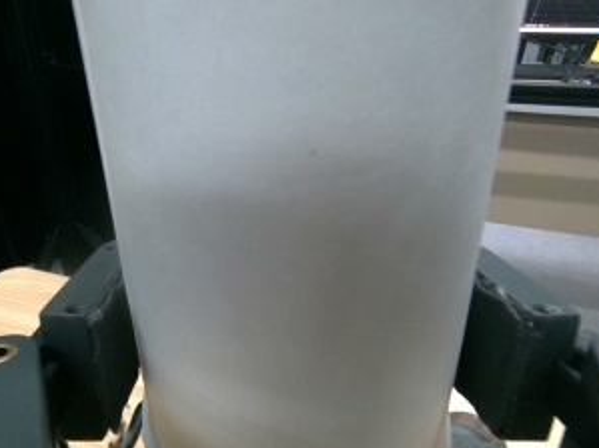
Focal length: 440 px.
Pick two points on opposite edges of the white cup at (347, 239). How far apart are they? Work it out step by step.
Actual size ≈ 5.3 cm
Endpoints: (117, 239), (479, 239)
Size in the image = 479 - 117 = 362 px
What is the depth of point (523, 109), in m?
1.166
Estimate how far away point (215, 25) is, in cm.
4.4
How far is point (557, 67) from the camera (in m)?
1.341
